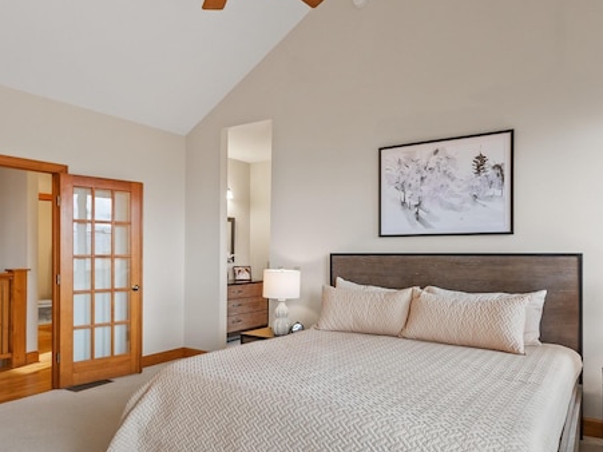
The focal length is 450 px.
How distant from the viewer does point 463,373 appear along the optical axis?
2126 mm

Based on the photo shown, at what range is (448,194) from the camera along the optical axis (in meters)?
3.57

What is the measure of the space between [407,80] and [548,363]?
101 inches

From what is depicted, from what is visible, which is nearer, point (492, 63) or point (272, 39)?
point (492, 63)

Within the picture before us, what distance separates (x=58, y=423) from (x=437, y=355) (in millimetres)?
2835

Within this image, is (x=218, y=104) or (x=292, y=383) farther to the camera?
(x=218, y=104)

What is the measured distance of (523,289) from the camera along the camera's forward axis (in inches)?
124

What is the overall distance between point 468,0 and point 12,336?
582 cm

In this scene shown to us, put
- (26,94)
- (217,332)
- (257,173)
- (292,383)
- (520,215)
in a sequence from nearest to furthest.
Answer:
1. (292,383)
2. (520,215)
3. (26,94)
4. (217,332)
5. (257,173)

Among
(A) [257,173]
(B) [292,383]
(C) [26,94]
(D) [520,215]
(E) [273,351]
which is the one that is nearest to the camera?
(B) [292,383]

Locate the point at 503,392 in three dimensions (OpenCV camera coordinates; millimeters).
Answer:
(867, 714, 1830)

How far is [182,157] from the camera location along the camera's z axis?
18.0 feet

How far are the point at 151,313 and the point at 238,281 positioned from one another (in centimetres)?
156

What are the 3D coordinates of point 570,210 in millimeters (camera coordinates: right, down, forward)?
(1916, -107, 3059)

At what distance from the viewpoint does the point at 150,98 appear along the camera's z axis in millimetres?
4796

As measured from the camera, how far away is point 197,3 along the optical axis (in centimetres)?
399

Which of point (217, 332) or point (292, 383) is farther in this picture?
point (217, 332)

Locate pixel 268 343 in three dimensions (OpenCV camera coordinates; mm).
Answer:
(-209, 759, 2873)

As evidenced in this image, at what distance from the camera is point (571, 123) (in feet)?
10.1

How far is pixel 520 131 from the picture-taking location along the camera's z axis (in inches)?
129

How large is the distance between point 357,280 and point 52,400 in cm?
284

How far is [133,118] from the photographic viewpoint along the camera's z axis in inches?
195

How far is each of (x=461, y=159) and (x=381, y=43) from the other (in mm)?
1346
